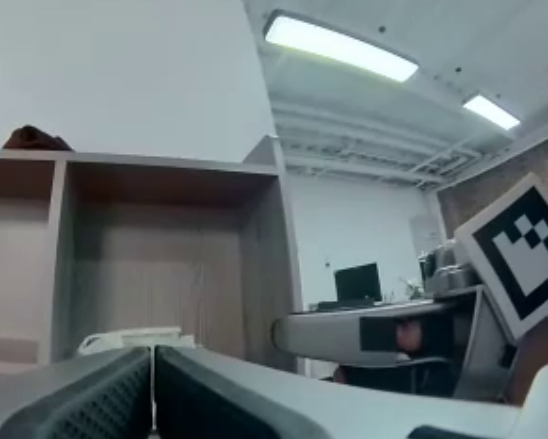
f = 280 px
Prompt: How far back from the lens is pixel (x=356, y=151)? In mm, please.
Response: Pixel (x=356, y=151) sits about 4410 mm away.

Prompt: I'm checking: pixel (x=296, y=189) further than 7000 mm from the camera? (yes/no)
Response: No.

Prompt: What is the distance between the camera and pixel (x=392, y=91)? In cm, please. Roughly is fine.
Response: The depth is 320 cm.

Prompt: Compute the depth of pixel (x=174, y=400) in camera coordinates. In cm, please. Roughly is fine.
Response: Close to 9 cm.

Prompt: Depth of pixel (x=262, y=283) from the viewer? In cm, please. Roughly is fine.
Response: That's 38 cm.

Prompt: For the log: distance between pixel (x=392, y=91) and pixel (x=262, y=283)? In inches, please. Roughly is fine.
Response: Estimated: 137 in.

